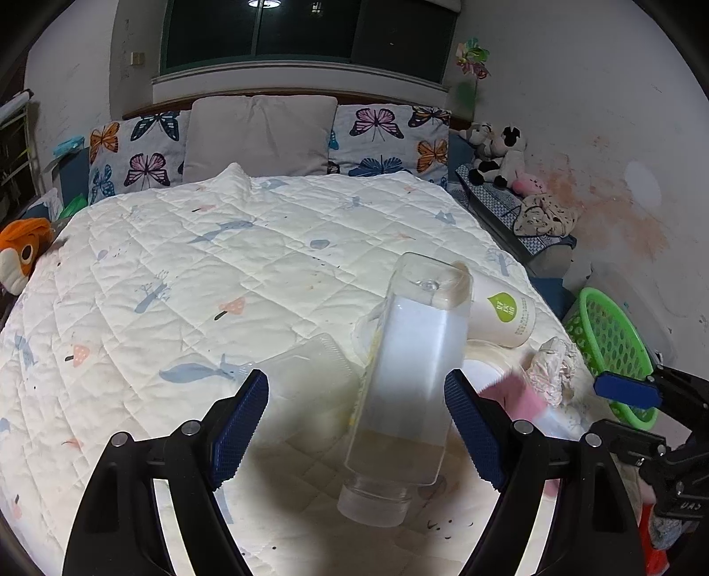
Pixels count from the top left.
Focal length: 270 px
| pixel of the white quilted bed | (177, 275) |
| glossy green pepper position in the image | no glossy green pepper in view |
